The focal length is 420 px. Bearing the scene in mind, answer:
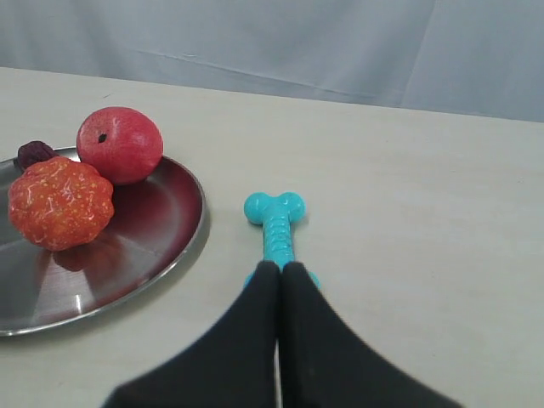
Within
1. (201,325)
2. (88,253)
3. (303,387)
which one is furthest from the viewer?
(88,253)

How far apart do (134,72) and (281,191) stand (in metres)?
0.710

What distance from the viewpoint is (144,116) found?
0.451 m

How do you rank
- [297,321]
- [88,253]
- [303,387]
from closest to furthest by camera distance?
[303,387] → [297,321] → [88,253]

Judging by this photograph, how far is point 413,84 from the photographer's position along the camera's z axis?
3.117 feet

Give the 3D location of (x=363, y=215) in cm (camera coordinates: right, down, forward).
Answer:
(9.8, 3.1, 44.6)

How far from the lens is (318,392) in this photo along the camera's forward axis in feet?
0.188

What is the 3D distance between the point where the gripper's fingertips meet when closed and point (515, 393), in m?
0.260

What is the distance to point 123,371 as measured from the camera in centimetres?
29.1

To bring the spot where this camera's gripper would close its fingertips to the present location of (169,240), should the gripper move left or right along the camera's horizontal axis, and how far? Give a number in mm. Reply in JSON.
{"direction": "left", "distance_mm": 98}

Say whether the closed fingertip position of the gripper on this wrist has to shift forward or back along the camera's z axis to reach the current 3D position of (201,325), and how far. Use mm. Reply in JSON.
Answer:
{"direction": "forward", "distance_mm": 204}

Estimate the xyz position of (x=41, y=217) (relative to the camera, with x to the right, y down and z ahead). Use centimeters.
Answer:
(-19.1, 2.6, 35.2)

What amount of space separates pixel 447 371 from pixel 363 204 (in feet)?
0.650

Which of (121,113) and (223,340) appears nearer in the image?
(223,340)

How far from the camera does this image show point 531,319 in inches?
13.47

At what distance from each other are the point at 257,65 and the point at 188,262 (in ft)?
2.398

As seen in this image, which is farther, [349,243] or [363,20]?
[363,20]

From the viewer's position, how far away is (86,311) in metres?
0.324

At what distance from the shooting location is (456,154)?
22.30 inches

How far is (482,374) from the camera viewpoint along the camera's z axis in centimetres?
30.0

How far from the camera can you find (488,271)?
1.264 ft

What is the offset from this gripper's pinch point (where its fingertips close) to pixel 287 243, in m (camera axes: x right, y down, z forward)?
(0.013, 0.016, 0.245)

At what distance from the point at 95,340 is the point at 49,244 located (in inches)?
3.89

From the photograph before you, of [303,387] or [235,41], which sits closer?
[303,387]

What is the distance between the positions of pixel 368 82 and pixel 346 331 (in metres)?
0.961

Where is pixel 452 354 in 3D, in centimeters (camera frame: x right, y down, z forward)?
(13.4, 12.4, 31.2)

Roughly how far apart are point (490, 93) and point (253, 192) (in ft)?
2.252
